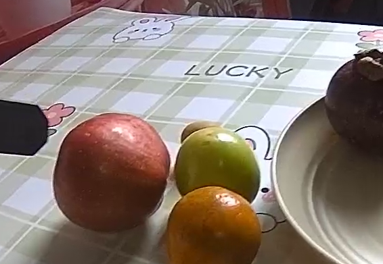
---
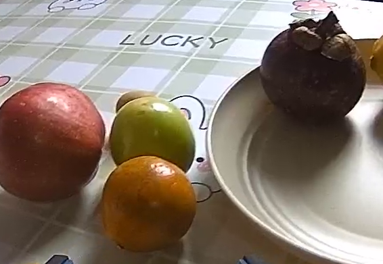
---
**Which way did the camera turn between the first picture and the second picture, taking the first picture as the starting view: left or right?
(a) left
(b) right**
b

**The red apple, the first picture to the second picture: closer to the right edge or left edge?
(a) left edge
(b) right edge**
a

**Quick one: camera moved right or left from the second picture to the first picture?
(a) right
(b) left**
b

